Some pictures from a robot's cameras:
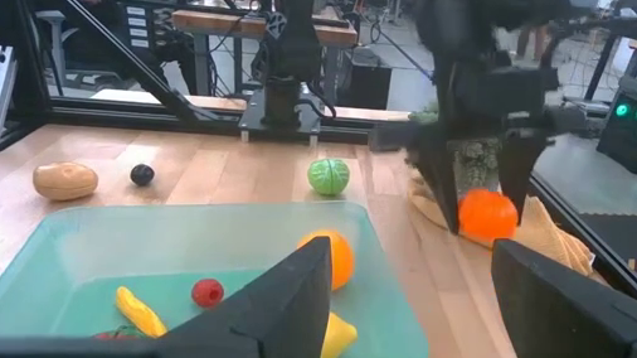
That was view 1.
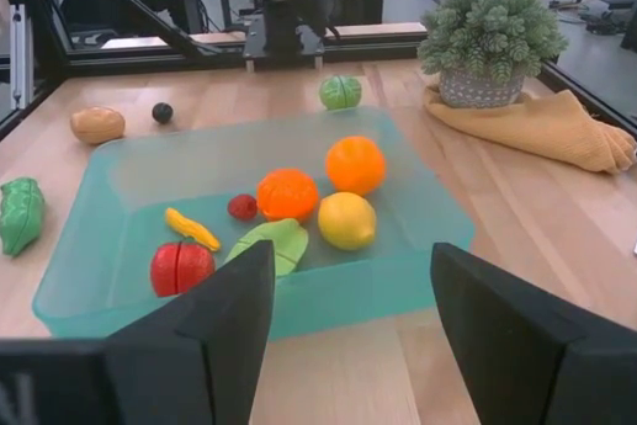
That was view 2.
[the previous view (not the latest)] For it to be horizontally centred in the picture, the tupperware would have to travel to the right.
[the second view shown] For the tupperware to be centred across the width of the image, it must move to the right.
